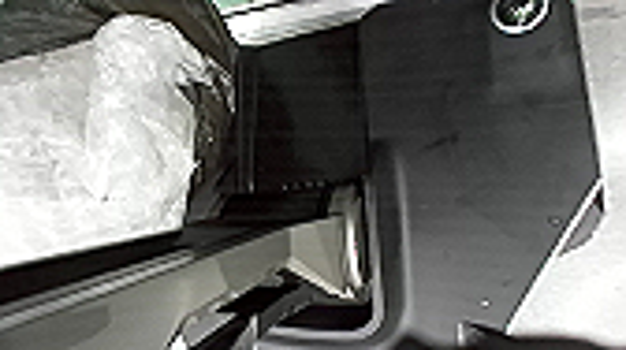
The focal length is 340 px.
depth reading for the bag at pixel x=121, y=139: 22.3 centimetres.
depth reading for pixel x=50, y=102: 23.5 centimetres.
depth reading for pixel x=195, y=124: 27.2 centimetres.
